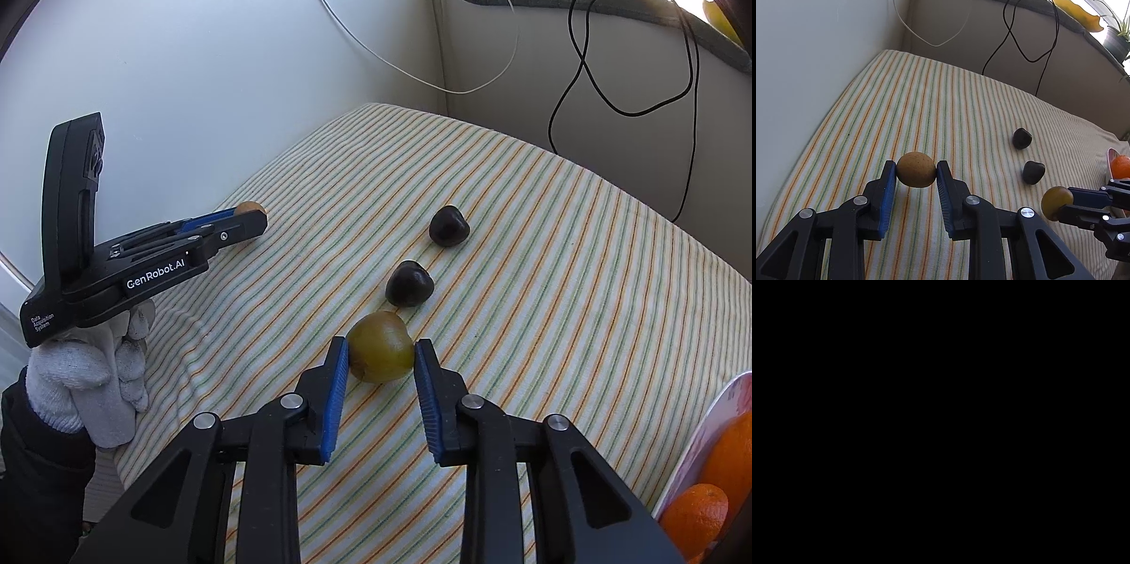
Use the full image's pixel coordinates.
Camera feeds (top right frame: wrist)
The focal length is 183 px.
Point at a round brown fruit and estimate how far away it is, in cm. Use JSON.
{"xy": [917, 173], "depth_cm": 11.4}
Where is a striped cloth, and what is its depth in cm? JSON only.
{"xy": [920, 100], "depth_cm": 20.9}
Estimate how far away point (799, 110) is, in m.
0.119
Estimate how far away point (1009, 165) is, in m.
0.170
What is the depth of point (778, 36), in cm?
7.4
